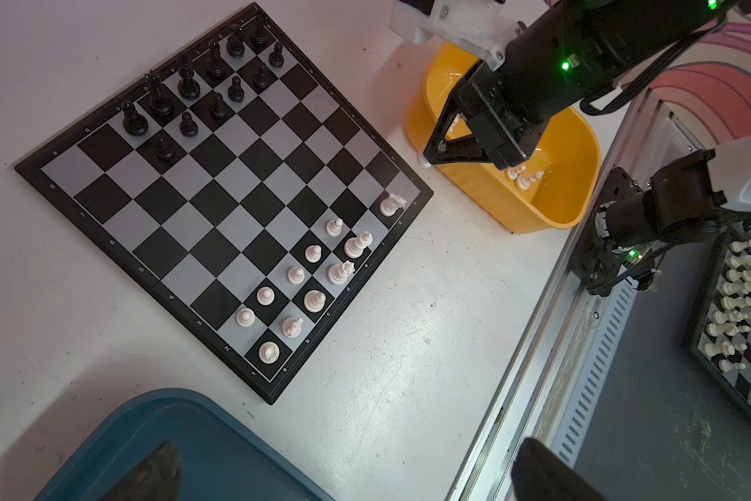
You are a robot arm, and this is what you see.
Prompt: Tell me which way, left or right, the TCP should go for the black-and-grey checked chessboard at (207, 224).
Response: Left

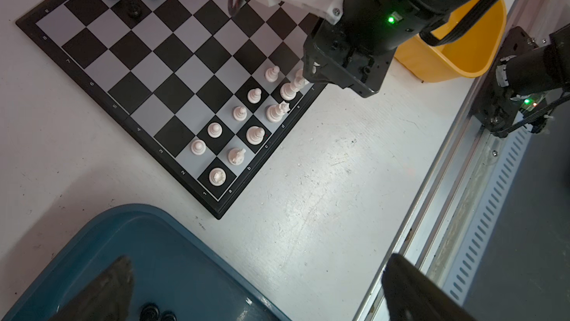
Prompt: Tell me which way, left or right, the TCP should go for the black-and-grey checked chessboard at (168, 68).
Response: Left

